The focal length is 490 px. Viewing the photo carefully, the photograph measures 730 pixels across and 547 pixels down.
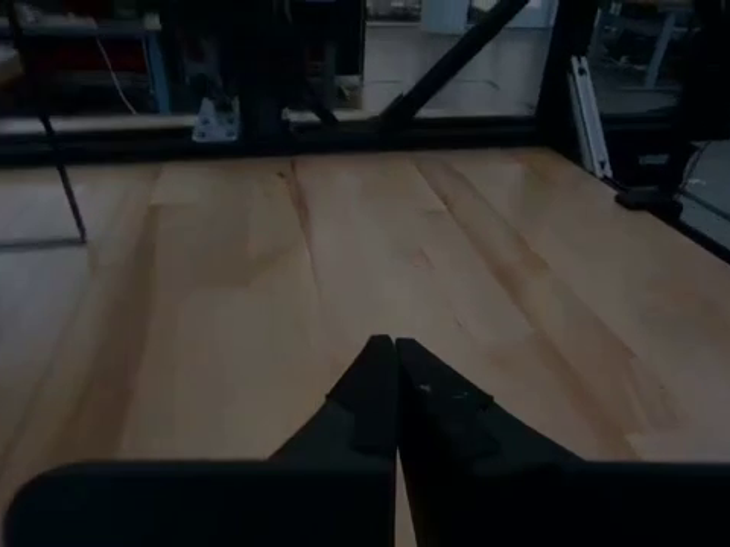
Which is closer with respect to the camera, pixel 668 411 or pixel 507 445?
pixel 507 445

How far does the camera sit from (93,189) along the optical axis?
1.542 ft

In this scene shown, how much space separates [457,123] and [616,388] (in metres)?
0.426

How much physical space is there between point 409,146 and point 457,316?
1.056ft

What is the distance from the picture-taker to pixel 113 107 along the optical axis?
9.167 feet

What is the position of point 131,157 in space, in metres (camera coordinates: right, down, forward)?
(-0.253, -0.126, 0.529)

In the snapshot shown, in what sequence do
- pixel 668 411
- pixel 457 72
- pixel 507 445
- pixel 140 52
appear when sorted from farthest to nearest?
pixel 140 52 → pixel 457 72 → pixel 668 411 → pixel 507 445

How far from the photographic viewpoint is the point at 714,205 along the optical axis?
2385 mm

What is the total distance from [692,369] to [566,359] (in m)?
0.073

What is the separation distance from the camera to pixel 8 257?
36.4cm

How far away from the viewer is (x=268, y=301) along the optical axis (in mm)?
331

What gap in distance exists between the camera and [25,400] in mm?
251

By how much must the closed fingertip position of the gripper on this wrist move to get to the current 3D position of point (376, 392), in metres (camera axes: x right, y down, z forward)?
(-0.007, -0.002, -0.033)

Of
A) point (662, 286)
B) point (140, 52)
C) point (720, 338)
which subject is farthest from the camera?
point (140, 52)

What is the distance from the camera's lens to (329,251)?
39.0 centimetres

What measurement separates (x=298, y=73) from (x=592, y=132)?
33.7cm

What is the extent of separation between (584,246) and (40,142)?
0.557m

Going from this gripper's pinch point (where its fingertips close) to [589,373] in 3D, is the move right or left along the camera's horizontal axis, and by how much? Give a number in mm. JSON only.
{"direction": "right", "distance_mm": 121}

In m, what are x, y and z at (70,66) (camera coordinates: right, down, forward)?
(-1.619, -1.142, 2.671)

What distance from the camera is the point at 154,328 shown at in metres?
0.304

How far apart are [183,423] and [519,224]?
32.4 centimetres

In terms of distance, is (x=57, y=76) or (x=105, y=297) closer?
(x=105, y=297)

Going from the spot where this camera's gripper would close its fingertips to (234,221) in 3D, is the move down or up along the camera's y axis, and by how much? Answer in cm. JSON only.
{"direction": "up", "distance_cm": 6.6}

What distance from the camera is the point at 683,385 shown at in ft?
0.914

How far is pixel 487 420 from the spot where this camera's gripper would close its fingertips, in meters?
0.042

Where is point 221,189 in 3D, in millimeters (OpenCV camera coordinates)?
(-141, -83, 481)

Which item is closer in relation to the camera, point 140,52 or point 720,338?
point 720,338
